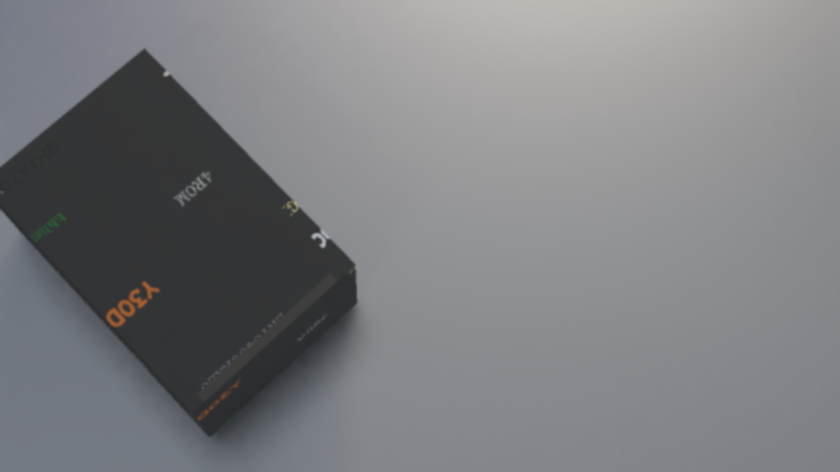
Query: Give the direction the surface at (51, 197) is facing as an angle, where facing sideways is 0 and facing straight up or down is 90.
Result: 90 deg.
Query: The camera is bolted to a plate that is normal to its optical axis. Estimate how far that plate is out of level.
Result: 16 deg.
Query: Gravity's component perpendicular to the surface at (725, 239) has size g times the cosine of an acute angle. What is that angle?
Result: 0 deg.
